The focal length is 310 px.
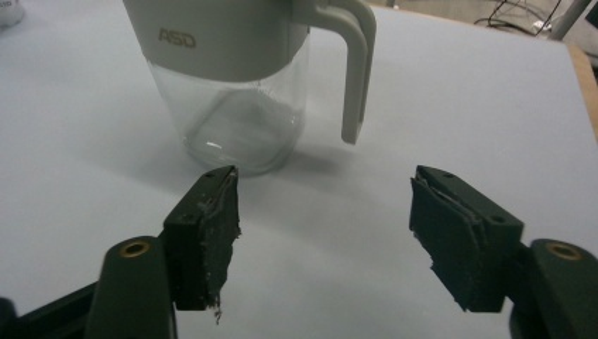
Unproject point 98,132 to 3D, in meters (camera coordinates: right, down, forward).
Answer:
(-0.134, -0.026, 0.205)

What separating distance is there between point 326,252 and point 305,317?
3.3 centimetres

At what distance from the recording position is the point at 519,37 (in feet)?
0.95

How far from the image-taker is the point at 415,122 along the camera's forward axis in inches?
8.49

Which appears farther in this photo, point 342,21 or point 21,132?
point 21,132

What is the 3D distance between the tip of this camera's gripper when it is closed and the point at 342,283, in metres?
0.06

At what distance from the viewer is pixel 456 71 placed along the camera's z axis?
0.831ft

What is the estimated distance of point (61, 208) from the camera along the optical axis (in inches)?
6.69

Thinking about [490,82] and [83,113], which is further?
[490,82]

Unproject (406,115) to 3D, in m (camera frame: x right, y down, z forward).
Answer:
(0.079, -0.040, 0.220)

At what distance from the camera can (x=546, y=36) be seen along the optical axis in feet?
4.67

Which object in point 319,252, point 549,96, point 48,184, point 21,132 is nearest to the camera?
point 319,252

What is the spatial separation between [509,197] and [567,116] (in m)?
0.10

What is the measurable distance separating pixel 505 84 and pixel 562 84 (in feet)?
0.15

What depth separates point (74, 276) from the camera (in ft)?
0.48

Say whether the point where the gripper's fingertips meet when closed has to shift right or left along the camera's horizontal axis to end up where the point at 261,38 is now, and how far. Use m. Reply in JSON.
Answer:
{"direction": "left", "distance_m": 0.023}

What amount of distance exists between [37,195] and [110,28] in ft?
0.60

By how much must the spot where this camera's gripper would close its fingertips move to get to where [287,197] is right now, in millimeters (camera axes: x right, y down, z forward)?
(-15, 7, 65)

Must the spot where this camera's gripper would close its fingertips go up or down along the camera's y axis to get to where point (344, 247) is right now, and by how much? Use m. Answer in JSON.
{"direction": "down", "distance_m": 0.032}

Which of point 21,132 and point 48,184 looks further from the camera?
point 21,132

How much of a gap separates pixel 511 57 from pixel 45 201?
365mm

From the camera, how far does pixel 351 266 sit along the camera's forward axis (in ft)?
0.50

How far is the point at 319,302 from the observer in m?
0.14

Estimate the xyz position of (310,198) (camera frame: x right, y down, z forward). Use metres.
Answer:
(0.008, 0.016, 0.177)

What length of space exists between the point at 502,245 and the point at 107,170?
0.20 m

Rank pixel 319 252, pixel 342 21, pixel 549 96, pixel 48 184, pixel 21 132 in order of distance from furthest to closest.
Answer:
pixel 549 96
pixel 21 132
pixel 48 184
pixel 319 252
pixel 342 21

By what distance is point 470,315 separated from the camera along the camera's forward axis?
0.14 meters
